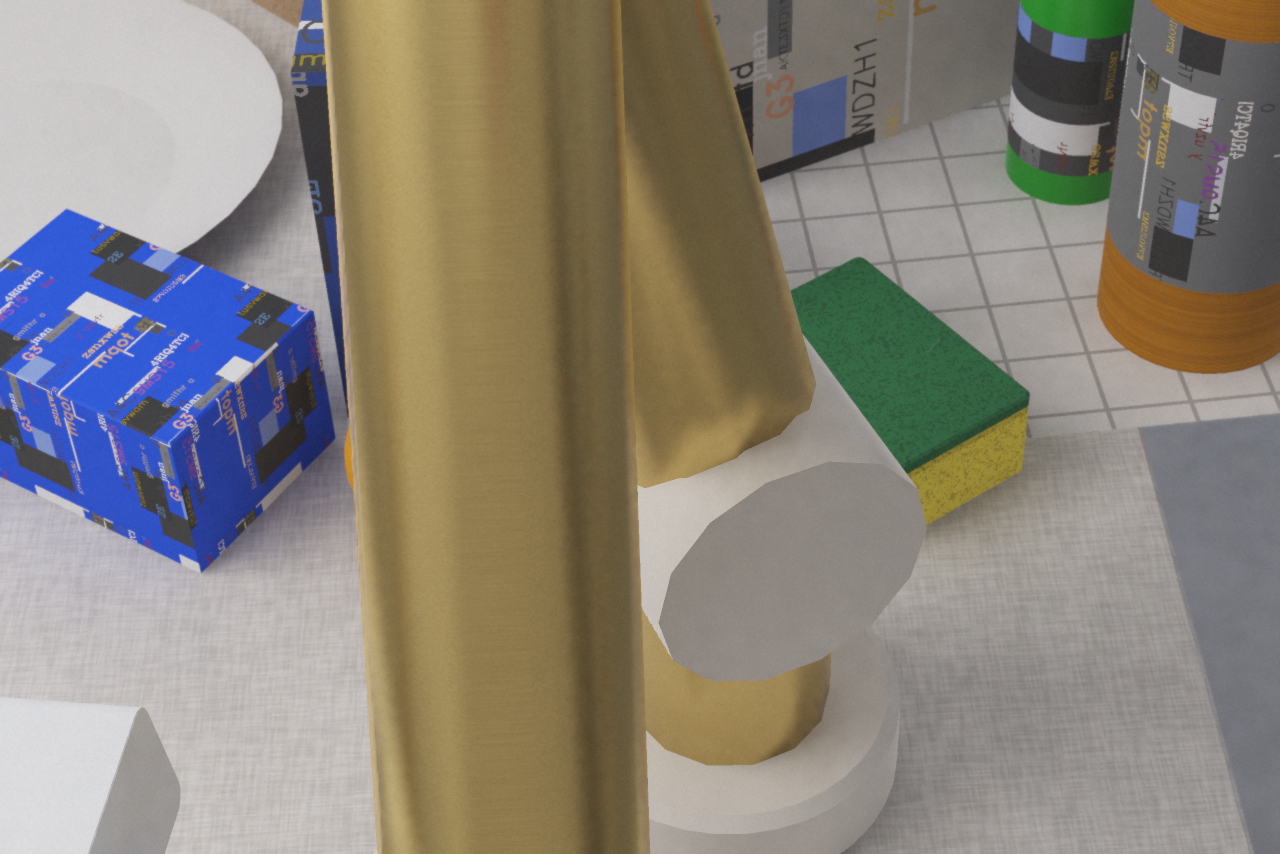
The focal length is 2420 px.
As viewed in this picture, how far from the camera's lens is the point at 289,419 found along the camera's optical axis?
0.865 metres

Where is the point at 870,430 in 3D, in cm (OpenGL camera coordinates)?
(6.4, -0.1, -67.4)

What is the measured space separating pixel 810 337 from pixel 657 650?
0.632ft

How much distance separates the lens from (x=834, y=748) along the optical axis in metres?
0.742

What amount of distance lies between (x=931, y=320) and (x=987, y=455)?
57mm

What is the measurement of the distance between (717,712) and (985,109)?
39.7 cm

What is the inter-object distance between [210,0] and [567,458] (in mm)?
655

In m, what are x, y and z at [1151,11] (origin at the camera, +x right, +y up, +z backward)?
(0.174, 0.141, -0.822)

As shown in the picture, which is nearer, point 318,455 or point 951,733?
point 951,733

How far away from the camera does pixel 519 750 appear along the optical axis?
0.522 meters

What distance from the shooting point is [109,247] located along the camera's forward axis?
2.890 ft

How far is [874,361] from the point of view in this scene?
860 millimetres

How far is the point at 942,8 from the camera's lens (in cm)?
98.2

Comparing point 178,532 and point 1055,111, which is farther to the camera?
point 1055,111

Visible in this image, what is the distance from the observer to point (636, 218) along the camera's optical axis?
22.62 inches

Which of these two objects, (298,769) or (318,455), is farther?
(318,455)

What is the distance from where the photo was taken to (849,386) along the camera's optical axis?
851 mm
